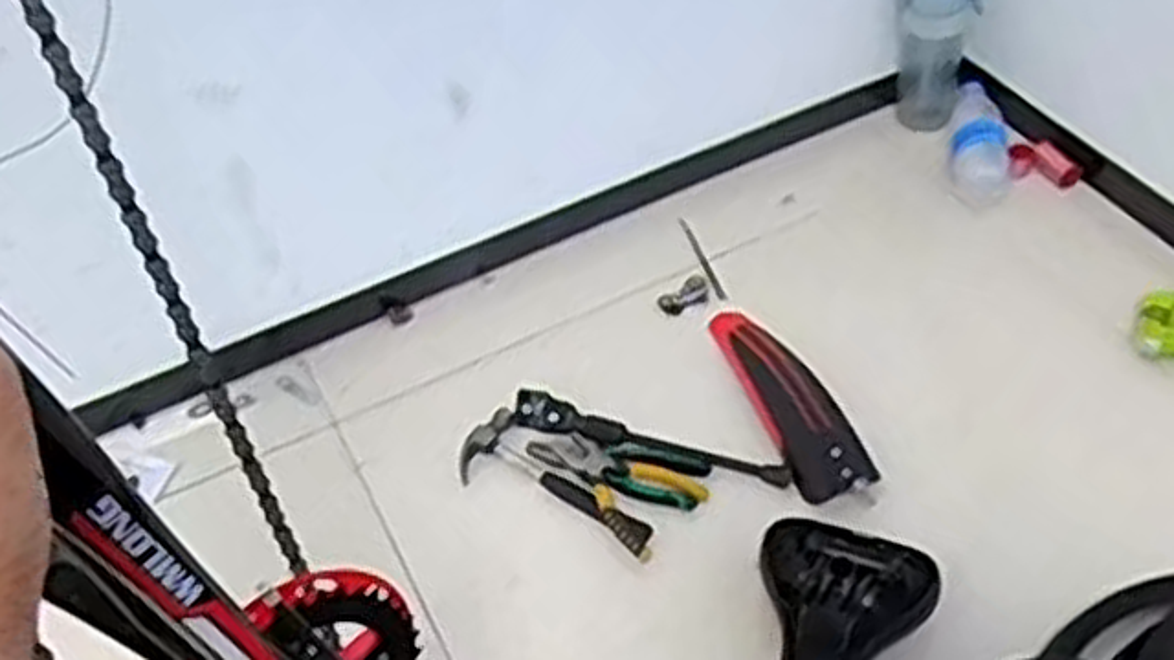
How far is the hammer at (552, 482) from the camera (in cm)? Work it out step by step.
Edge pixels: (460, 446), (653, 529)
True size across the view ≈ 21.3 cm
Size in pixels = sqrt((653 - 460)^2 + (529 - 446)^2) = 210 px
Focal length ≈ 1230 px
Distance from the camera = focal length * true size / size in pixels = 1230 * 21.3 / 210 = 124.8 cm
